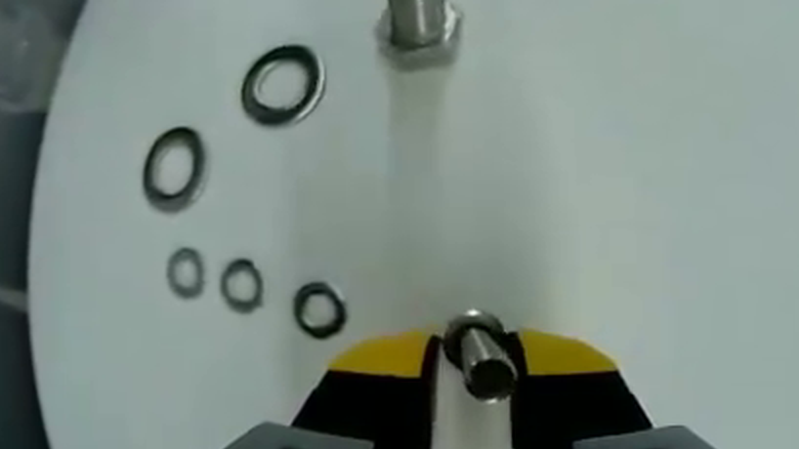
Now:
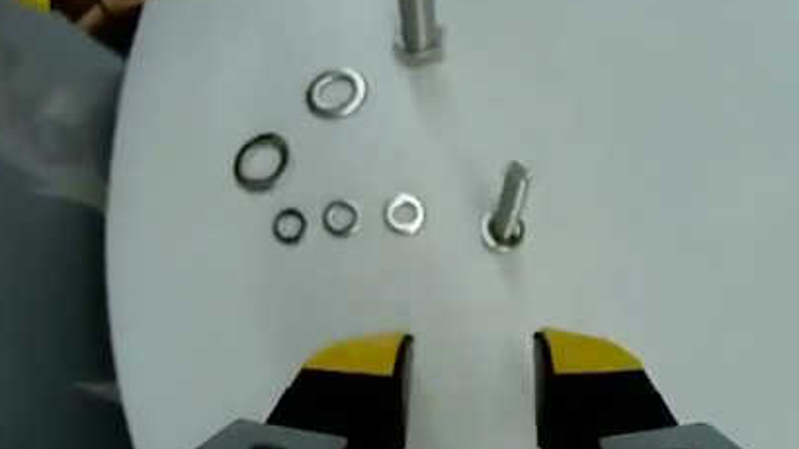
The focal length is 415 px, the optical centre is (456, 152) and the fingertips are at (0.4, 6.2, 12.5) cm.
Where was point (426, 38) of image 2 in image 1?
[428, 28]
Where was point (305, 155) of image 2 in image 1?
[225, 169]
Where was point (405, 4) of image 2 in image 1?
out of view
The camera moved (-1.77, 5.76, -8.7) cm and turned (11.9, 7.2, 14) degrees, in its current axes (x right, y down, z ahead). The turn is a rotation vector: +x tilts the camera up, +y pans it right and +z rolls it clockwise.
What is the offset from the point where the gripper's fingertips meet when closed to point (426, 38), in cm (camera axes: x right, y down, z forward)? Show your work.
In image 1: (428, 28)
Lens distortion: small
Corrected for the turn = (428, 28) rotated by (-11.9, -7.2, -14) degrees = (359, 132)
Shift in y = 132 − 38 = 94 px
Pixels from centre = 132 − 152 = -20 px
Depth = (focal length × move down − pixels from centre × move ahead) / shift = (415 × 5.76 − (-20) × (-8.7)) / 94 = (2390.4 − 174) / 94 = 2216.4 / 94 = 23.6 cm
Right of the camera ≈ -1.8 cm
Down from the camera ≈ -6.7 cm
Offset = (right, down, depth) − fingertips = (-1.8, -6.7, 23.6) − (0.4, 6.2, 12.5) = (-2.2, -12.9, 11.1) cm
Is that point where the fingertips would close? no
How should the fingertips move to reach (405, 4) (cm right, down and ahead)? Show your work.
In image 1: out of view, so can't triangulate
Depth by eye ≈ 21.2 cm
Right of the camera ≈ -2.8 cm
Down from the camera ≈ -7.9 cm
Offset = (right, down, depth) − fingertips = (-2.8, -7.9, 21.2) − (0.4, 6.2, 12.5) = (-3.2, -14.1, 8.7) cm
Is that point where the fingertips would close? no
